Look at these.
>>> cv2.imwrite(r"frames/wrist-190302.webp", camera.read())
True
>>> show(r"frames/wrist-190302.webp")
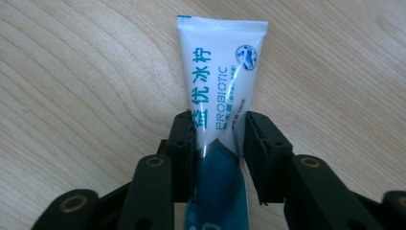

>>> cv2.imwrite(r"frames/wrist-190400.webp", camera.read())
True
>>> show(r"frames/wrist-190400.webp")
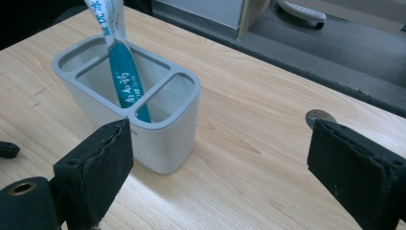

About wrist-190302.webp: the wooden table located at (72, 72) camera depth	11.2 cm
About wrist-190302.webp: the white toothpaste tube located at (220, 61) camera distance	8.4 cm
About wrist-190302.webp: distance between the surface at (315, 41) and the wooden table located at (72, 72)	14.0 cm
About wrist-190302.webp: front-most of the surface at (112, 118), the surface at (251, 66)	the surface at (251, 66)
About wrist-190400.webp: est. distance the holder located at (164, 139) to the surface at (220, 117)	14.8 cm
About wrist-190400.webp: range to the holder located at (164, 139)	18.3 cm
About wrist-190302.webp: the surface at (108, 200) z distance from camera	6.0 cm
